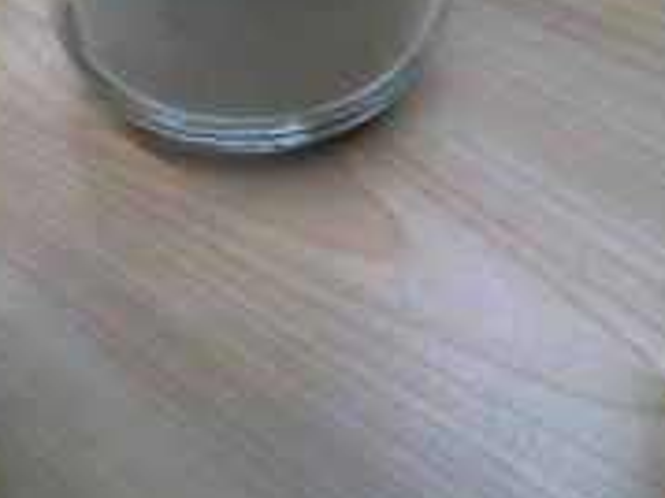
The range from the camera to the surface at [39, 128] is 4.8 inches.
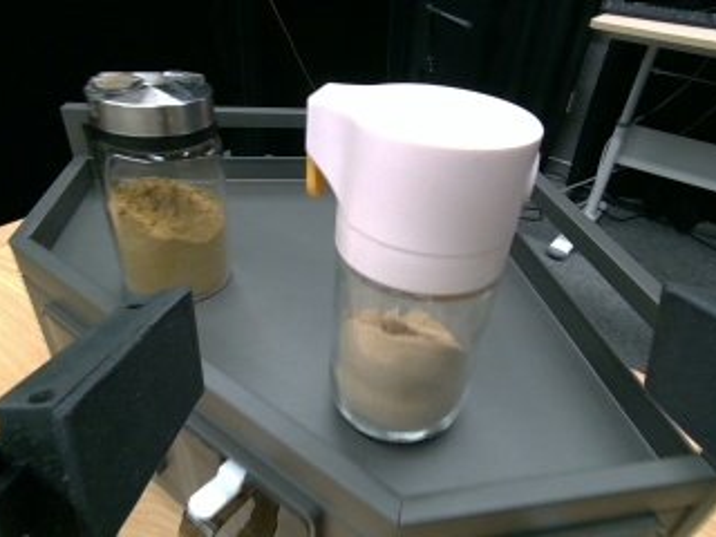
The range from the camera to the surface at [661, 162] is 78.0 inches.
